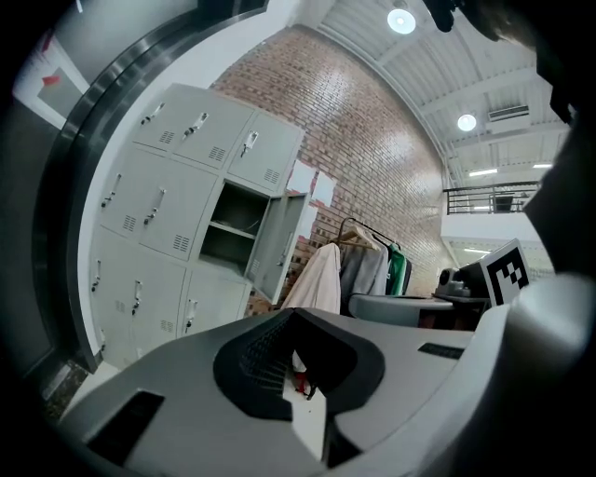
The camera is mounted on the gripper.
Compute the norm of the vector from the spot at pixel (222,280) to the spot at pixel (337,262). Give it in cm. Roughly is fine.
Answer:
76 cm
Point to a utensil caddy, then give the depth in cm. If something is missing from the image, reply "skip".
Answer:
skip
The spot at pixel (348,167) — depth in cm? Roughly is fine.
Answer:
139 cm
